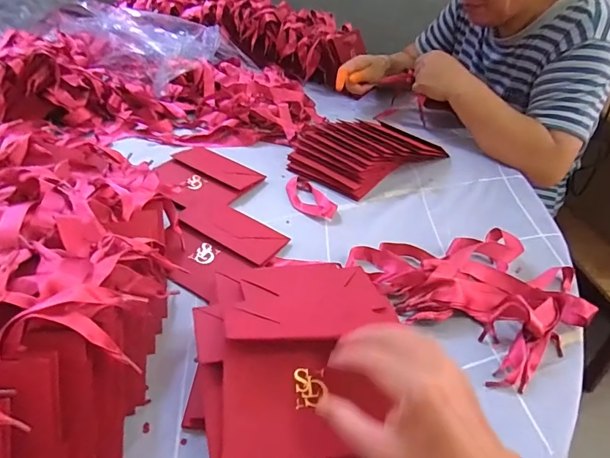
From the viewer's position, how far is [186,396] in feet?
1.265

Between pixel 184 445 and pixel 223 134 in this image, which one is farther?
pixel 223 134

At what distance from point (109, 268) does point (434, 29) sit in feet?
3.310

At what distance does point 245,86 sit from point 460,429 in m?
0.728

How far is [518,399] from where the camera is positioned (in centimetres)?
41.0

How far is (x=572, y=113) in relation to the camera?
0.759 m

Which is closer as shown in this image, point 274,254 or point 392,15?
point 274,254

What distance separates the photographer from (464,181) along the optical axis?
732mm

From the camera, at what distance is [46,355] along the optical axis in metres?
0.277

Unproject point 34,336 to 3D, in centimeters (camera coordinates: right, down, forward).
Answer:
(-18.8, 7.5, 29.4)

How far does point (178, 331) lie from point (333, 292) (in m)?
0.166

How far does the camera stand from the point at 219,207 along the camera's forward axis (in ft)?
1.982

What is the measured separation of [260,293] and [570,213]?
1169mm

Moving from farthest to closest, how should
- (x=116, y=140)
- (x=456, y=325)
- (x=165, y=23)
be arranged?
1. (x=165, y=23)
2. (x=116, y=140)
3. (x=456, y=325)

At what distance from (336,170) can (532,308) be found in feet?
1.132

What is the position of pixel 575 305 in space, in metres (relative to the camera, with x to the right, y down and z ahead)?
(0.301, 0.085, 0.470)

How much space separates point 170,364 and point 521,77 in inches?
33.96

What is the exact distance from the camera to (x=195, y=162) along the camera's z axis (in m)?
0.675

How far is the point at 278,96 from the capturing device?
83.9 centimetres

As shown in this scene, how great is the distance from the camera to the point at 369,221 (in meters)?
0.622

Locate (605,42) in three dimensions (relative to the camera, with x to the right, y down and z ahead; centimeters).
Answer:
(53.1, -32.8, 74.4)

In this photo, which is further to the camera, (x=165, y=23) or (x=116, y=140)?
(x=165, y=23)

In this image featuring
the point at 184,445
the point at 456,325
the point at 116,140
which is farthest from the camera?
the point at 116,140
